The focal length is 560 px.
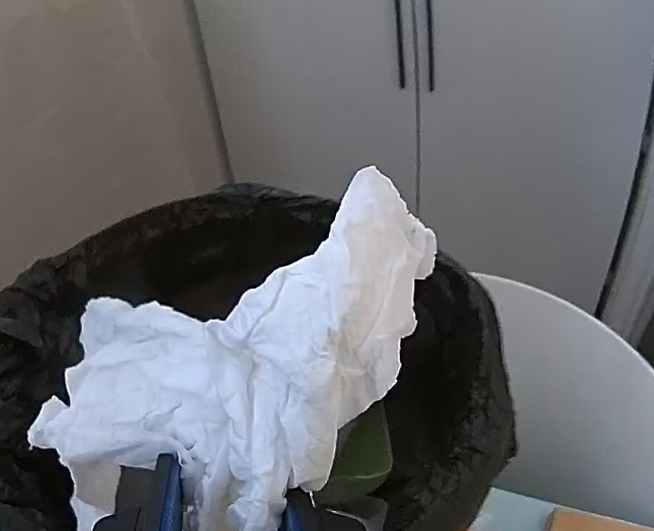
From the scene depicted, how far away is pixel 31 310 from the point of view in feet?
0.845

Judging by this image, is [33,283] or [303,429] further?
[33,283]

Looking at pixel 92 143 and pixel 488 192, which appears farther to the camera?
pixel 488 192

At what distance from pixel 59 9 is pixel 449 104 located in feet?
2.610

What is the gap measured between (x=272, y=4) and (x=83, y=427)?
1.164m

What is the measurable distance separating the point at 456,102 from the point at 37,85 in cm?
82.9

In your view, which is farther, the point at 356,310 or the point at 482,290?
the point at 482,290

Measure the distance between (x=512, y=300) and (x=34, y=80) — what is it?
59.6cm

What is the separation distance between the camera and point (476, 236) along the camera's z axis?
1.328 m

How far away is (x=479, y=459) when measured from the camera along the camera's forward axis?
0.610 ft

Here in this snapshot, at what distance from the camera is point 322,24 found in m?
1.108

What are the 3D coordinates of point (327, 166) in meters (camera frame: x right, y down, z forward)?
(0.006, -0.243, 1.347)

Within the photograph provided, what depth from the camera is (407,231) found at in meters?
0.125

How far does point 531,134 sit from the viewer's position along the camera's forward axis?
43.87 inches

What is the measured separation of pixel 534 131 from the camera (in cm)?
110.6

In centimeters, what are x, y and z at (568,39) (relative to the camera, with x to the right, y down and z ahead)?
(48.8, -44.6, 95.1)

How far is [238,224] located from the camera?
1.084ft
